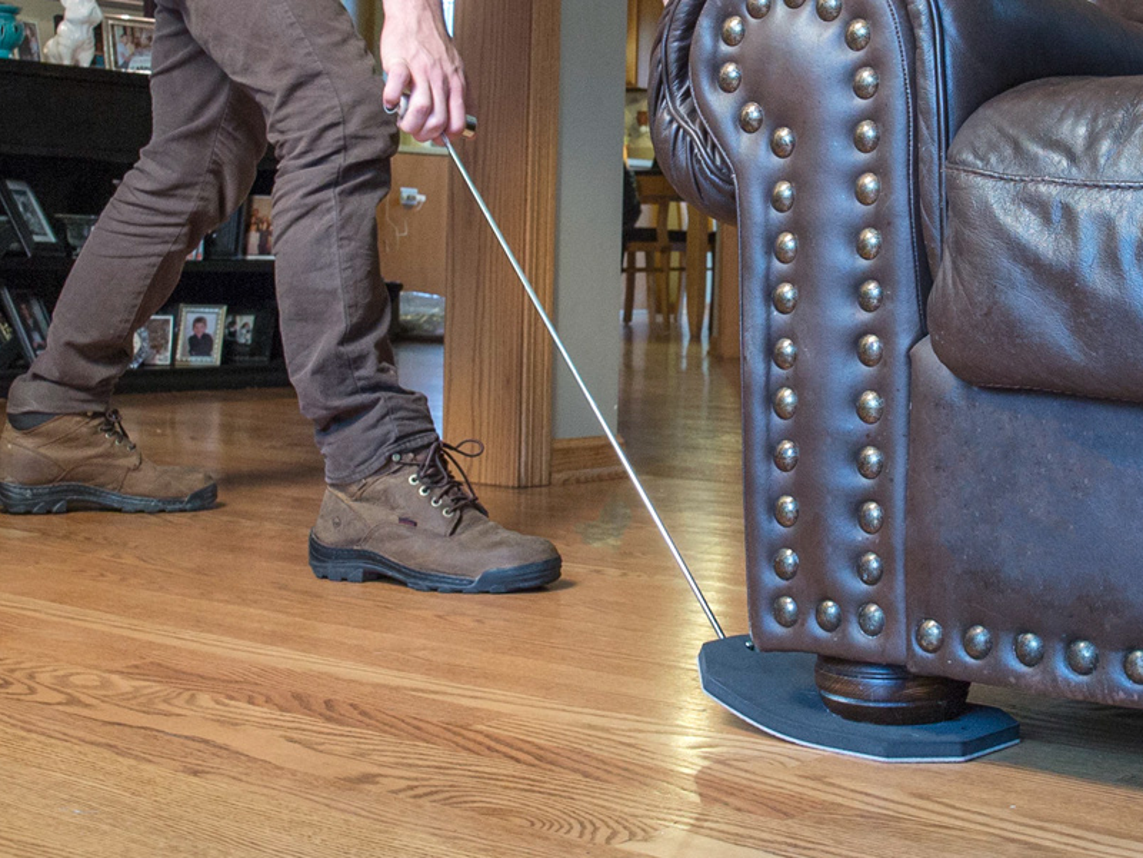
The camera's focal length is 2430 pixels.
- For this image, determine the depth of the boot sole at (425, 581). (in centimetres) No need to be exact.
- 260 centimetres
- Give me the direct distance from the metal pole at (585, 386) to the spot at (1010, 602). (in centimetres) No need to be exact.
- 59 centimetres
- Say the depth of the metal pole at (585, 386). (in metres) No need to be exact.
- 2.39 metres
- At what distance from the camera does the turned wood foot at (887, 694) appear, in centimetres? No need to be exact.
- 200 centimetres
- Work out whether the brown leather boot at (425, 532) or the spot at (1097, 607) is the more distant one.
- the brown leather boot at (425, 532)
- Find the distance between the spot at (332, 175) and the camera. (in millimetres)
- 2629 millimetres
